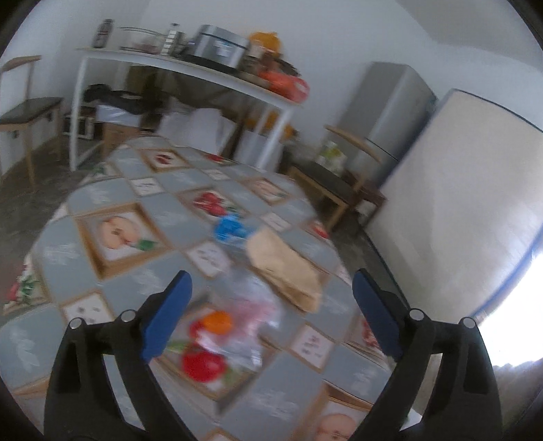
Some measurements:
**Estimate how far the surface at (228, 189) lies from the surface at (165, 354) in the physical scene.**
That's roughly 0.406 metres.

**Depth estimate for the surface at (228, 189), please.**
The camera is 0.514 metres from the surface at (228, 189).

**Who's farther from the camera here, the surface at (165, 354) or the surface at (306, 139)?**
My answer is the surface at (306, 139).

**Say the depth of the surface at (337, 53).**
Around 1.630 metres.

